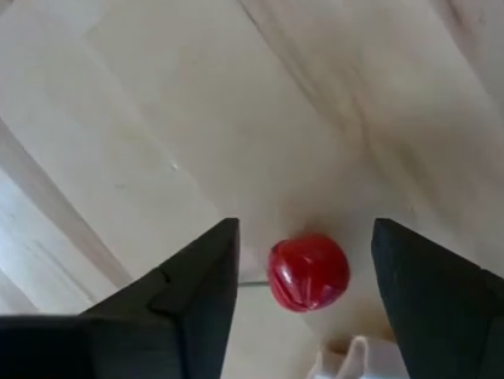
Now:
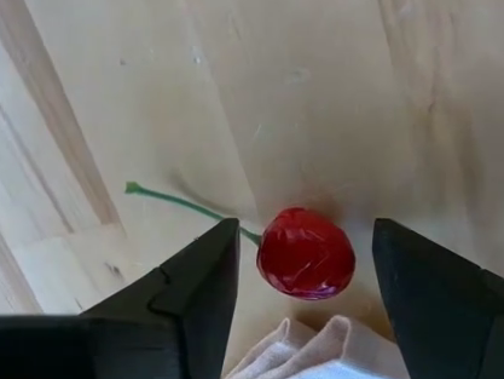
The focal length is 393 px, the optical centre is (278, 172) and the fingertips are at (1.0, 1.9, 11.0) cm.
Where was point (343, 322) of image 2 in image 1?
[361, 341]
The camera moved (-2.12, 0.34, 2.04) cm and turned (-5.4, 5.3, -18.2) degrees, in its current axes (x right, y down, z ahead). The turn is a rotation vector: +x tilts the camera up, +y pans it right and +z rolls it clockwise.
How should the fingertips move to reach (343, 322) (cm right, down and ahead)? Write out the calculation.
In image 1: (361, 341)
Lens distortion: small
With the camera's turn undone = (361, 341) rotated by (5.4, -5.3, 18.2) degrees = (274, 309)
Disparity in x = 274 - 343 = -69 px
Pixels from centre = 274 - 278 = -4 px
Depth = (focal length × move right - pixels from centre × move ahead) / disparity = (393 × (-2.12) - (-4) × 2.04) / (-69) = (-833.16 - (-8.16)) / (-69) = -825 / (-69) = 12.0 cm
Right of the camera = (x - centre x) × depth / focal length = (343 - 278) × 12.0 / 393 = 2.0 cm
Down from the camera = (y - centre y) × depth / focal length = (322 - 172) × 12.0 / 393 = 4.6 cm
From the fingertips = (right, down, depth) - fingertips = (2.0, 4.6, 12.0) - (1.0, 1.9, 11.0) = (1.0, 2.7, 1.0) cm
Is that point where the fingertips would close? no
